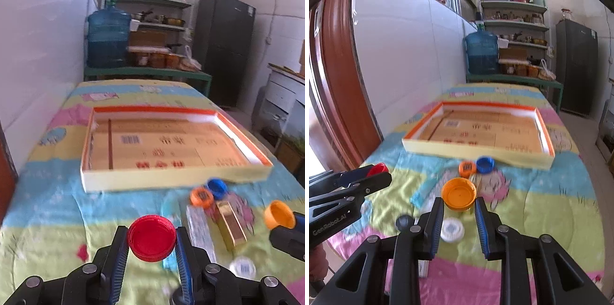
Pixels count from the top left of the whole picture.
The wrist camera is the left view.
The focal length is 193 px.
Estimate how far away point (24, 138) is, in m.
0.26
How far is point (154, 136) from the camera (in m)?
0.35
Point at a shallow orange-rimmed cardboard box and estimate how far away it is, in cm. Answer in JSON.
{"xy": [175, 143], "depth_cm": 34.3}
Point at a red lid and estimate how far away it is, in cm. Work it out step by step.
Location: (152, 238)
Edge pixels: (151, 214), (151, 262)
Size in pixels = 262 − 214 = 48 px
Physical size ≈ 3.1 cm
Distance from the camera = focal length × physical size / size in pixels = 193 × 3.1 / 48 = 12.5 cm
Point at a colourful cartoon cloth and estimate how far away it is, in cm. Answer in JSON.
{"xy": [56, 233], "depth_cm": 18.8}
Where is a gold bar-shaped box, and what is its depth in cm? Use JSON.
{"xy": [231, 224], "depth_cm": 20.3}
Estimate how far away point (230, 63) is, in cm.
185.0
